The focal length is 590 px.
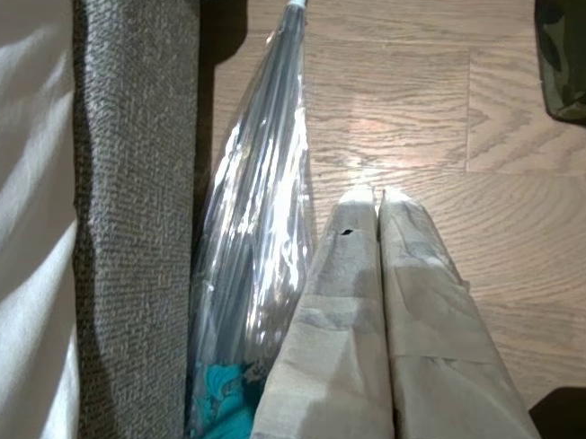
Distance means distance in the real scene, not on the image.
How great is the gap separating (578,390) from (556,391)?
0.87 inches

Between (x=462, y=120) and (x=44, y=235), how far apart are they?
0.459 meters

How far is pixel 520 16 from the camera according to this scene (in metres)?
0.601

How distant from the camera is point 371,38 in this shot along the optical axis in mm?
611

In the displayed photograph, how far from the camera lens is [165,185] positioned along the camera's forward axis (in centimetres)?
40.6

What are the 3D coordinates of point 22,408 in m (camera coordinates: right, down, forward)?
(-0.104, 0.073, 0.227)

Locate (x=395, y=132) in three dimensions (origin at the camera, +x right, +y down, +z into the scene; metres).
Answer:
(0.107, -0.090, 0.604)

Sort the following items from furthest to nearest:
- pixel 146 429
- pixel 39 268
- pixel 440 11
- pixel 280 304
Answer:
1. pixel 440 11
2. pixel 280 304
3. pixel 146 429
4. pixel 39 268

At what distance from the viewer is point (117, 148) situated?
316mm

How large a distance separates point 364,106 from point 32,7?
41.2cm

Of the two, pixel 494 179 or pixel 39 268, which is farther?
pixel 494 179

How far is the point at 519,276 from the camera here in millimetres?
585

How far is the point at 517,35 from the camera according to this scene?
0.600 m

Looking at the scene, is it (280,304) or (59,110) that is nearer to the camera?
(59,110)

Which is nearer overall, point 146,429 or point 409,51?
point 146,429

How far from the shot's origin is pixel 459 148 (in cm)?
59.7

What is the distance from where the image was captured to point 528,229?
1.924ft

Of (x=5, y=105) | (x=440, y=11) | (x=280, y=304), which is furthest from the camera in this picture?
(x=440, y=11)

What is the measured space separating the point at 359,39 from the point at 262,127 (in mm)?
142

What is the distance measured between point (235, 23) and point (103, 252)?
15.34 inches

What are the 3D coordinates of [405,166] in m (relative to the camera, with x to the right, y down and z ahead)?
(0.117, -0.054, 0.601)

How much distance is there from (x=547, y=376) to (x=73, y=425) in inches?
18.98

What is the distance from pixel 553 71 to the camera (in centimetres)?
56.9
